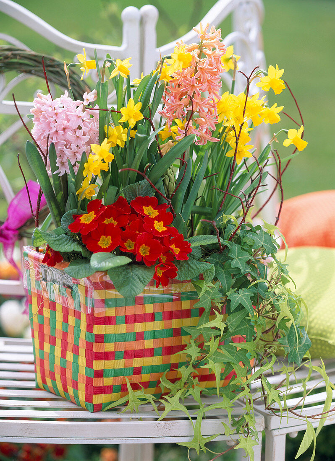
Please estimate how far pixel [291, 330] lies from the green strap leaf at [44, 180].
0.392 m.
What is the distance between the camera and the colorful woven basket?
0.889 m.
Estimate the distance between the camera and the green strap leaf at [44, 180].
0.893 m.
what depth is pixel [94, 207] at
0.874 m.
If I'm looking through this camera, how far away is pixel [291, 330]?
0.896 m.
